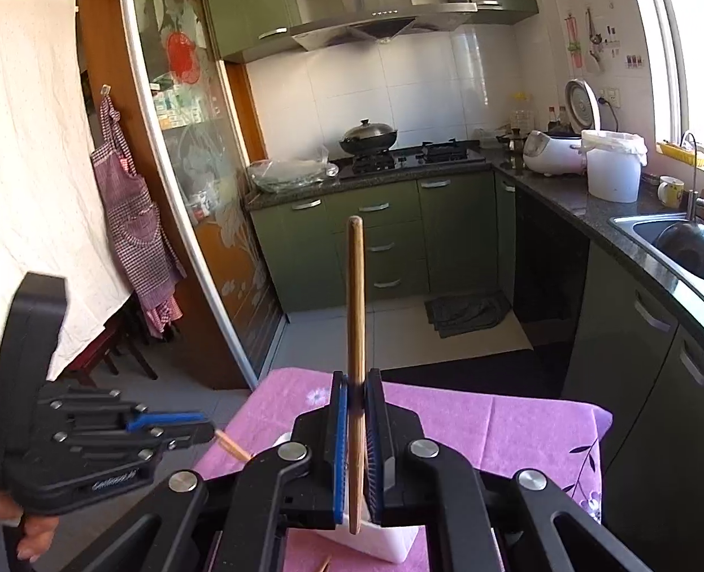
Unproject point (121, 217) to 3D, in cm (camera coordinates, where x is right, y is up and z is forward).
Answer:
(-88.9, 27.5, 111.8)

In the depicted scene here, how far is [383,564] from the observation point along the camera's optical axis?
0.311m

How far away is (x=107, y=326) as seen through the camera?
1.621 m

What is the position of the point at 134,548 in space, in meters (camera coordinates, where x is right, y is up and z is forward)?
(-0.043, -0.051, 0.043)

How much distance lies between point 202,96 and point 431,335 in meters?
1.694

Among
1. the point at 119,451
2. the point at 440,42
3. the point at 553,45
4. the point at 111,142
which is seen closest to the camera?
the point at 119,451

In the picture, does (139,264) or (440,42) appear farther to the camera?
(440,42)

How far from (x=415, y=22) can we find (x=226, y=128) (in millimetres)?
1185

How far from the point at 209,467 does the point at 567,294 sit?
44.22 inches

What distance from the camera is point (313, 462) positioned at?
76 mm

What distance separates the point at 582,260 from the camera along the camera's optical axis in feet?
2.837

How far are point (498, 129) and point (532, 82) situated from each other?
1.334 ft

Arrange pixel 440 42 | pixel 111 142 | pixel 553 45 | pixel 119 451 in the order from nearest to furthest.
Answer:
pixel 119 451, pixel 111 142, pixel 553 45, pixel 440 42

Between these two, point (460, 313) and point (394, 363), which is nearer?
point (394, 363)

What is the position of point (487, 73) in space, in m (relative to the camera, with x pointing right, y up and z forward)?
(0.852, 1.352, 1.785)

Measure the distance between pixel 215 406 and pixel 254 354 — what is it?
345mm

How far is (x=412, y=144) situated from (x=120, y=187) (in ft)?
5.500

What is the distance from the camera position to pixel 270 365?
1827 mm

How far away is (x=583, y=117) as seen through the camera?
1.119 metres

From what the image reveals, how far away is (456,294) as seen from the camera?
6.522 ft

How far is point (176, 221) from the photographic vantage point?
1226 millimetres

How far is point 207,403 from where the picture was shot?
1634 millimetres

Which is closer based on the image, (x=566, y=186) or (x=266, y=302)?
(x=566, y=186)
